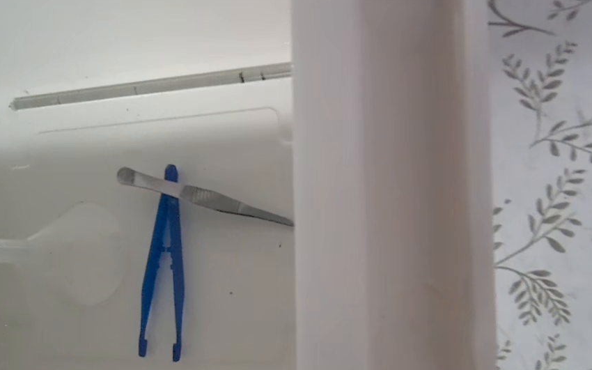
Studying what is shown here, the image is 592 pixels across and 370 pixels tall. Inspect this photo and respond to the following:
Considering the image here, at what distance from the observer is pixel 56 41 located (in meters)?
0.27

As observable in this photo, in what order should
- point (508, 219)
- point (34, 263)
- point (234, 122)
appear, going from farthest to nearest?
point (34, 263) → point (234, 122) → point (508, 219)

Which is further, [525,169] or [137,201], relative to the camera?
[137,201]

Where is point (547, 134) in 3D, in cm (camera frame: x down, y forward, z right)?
(-2.3, 23.3, 12.8)

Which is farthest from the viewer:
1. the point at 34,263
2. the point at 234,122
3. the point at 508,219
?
the point at 34,263

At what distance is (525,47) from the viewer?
0.799ft

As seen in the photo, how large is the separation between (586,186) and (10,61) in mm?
318

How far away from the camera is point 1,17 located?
0.846ft

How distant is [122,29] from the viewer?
0.26 metres

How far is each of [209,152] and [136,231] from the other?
0.06 metres

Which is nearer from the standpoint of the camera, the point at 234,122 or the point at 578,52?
the point at 578,52

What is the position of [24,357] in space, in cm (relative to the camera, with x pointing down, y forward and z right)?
(10.6, 30.7, -17.4)

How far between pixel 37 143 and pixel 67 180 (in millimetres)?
31

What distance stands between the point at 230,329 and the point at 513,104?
19.0cm

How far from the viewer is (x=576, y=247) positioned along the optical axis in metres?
0.22

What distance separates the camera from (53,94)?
1.032ft

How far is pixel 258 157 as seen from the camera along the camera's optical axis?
0.27 m

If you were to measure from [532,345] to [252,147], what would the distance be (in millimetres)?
180

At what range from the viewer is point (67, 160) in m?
0.31

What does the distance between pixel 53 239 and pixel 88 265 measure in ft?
0.10

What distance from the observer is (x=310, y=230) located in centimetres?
8.4

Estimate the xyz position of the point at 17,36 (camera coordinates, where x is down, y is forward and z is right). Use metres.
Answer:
(-0.070, 0.272, -0.143)

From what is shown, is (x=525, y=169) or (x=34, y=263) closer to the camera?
(x=525, y=169)
